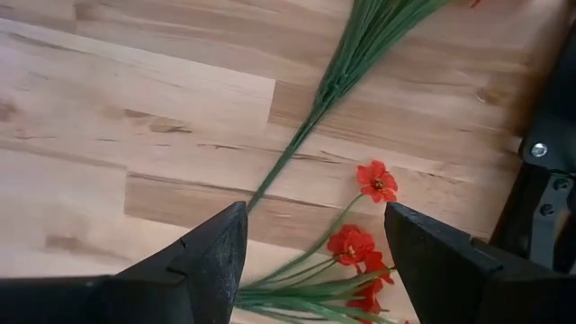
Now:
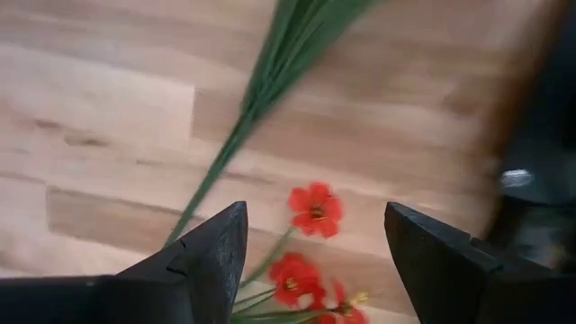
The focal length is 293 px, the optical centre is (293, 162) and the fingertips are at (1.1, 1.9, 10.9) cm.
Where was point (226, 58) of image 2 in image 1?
[304, 57]
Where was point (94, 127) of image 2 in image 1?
[178, 116]
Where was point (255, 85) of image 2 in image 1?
[330, 79]
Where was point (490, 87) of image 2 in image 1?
[515, 82]
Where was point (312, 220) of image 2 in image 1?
[377, 191]
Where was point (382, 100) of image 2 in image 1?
[430, 91]
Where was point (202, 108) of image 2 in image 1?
[279, 99]
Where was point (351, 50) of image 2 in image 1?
[406, 51]
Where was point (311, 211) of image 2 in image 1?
[374, 184]
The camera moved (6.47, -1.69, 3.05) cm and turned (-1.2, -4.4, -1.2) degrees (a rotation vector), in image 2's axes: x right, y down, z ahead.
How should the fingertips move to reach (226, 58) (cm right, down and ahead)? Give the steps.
Match in image 1: (304, 57)
Lens distortion: small
Corrected for the turn = (304, 57) rotated by (1.2, 4.4, 1.2) degrees = (329, 50)
Parallax in x = 329 - 226 = 103 px
Pixels from centre = 329 - 293 = 36 px
Depth = (focal length × move right - pixels from centre × move ahead) / parallax = (293 × 6.47 - 36 × 3.05) / 103 = (1895.71 - 109.8) / 103 = 1785.91 / 103 = 17.3 cm
Right of the camera = (x - centre x) × depth / focal length = (226 - 293) × 17.3 / 293 = -4.0 cm
Down from the camera = (y - centre y) × depth / focal length = (58 - 162) × 17.3 / 293 = -6.1 cm
Offset = (right, down, depth) - fingertips = (-4.0, -6.1, 17.3) - (1.1, 1.9, 10.9) = (-5.1, -8.0, 6.4) cm
Between the fingers? no
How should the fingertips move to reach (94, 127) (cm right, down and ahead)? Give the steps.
Match in image 1: (178, 116)
Lens distortion: small
Corrected for the turn = (178, 116) rotated by (1.2, 4.4, 1.2) degrees = (204, 109)
Parallax in x = 204 - 94 = 110 px
Pixels from centre = 204 - 293 = -89 px
Depth = (focal length × move right - pixels from centre × move ahead) / parallax = (293 × 6.47 - (-89) × 3.05) / 110 = (1895.71 - (-271.45)) / 110 = 2167.16 / 110 = 19.7 cm
Right of the camera ≈ -13.6 cm
Down from the camera ≈ -2.4 cm
Offset = (right, down, depth) - fingertips = (-13.6, -2.4, 19.7) - (1.1, 1.9, 10.9) = (-14.7, -4.3, 8.8) cm
Between the fingers? no
